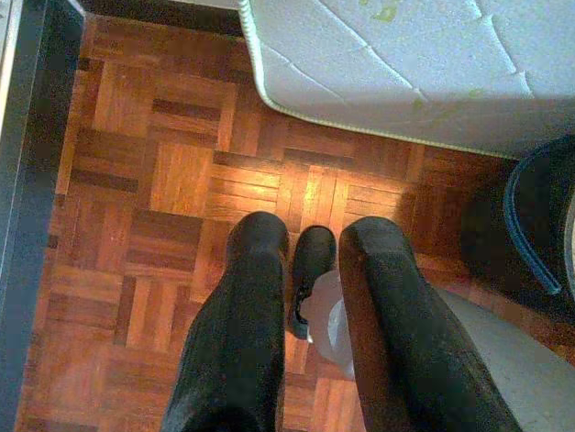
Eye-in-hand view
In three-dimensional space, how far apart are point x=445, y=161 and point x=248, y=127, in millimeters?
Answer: Roughly 357 mm.
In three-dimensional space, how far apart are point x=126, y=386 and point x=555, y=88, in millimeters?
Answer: Roughly 775 mm.
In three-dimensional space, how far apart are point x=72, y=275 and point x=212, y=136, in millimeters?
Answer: Roughly 353 mm.
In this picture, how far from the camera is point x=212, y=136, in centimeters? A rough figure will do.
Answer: It's roughly 66 cm from the lens.
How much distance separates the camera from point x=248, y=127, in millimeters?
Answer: That's 658 mm.
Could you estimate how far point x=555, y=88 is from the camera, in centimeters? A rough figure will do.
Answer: About 40 cm from the camera.
